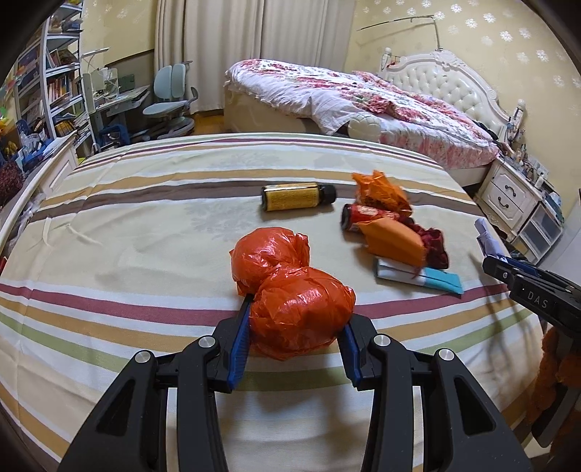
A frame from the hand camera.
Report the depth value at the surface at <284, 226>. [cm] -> It's about 19.6 centimeters away.
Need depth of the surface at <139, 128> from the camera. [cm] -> The depth is 186.6 centimeters.
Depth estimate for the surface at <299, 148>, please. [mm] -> I'd estimate 311 millimeters.
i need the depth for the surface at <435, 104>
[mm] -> Maybe 1376 millimeters.
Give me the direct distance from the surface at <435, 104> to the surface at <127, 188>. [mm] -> Best guess: 2195 millimeters.
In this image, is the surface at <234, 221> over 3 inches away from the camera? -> yes
